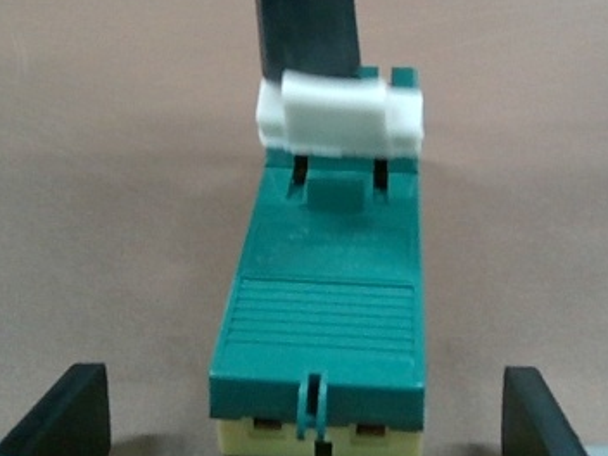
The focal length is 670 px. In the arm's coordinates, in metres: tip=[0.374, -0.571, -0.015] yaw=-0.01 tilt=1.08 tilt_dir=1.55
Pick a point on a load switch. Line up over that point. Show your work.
Load switch: pixel (316, 315)
Where the gripper would land: (305, 403)
Offset right in the image ≈ 0.004 m
Offset up in the image ≈ -0.003 m
Image right, in the arm's axes = (cos(yaw), sin(yaw)) = (cos(-0.01), sin(-0.01)) = (1.000, -0.010)
Image up, in the arm's axes = (-sin(yaw), cos(yaw)) = (0.010, 1.000)
Move = offset right × image right + offset up × image up = 0.004 × (1.000, -0.010) + (-0.003) × (0.010, 1.000) = (0.004, -0.003) m
New position = tip + move = (0.374, -0.571) + (0.004, -0.003) = (0.378, -0.574) m
Length of the move = √(0.004² + (-0.003)²) = 0.005 m
Lined up to begin with (within 0.02 m)? 0.005 < 0.02, so yes
